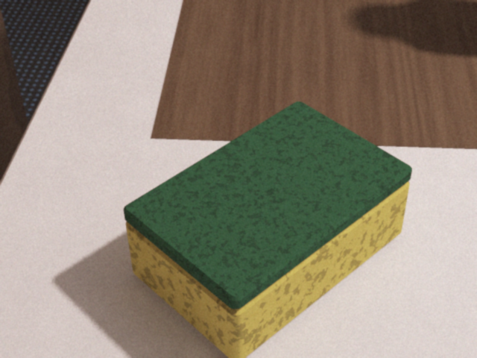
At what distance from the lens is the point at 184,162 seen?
34.7 centimetres

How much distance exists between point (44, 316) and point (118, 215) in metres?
0.06

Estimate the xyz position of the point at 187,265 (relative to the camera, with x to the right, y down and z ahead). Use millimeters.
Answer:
(-16, 28, 259)

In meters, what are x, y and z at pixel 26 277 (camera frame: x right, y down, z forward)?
(-0.079, 0.036, 0.301)

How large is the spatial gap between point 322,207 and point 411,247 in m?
0.05

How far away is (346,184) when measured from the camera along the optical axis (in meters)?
0.28

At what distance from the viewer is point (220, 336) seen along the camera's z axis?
0.27 metres

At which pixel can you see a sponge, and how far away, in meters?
(266, 225), 0.270 meters

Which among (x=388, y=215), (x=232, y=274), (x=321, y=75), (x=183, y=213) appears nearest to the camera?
(x=232, y=274)

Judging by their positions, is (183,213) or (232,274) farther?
(183,213)

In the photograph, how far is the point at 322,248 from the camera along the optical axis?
272mm

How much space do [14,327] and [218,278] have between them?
8.1 centimetres

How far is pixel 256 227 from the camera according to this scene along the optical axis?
0.27 meters

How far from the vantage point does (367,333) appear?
0.28 metres

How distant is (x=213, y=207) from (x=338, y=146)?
0.06m

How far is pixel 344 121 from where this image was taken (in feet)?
1.20

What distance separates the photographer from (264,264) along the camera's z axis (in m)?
0.26

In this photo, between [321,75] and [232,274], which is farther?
[321,75]
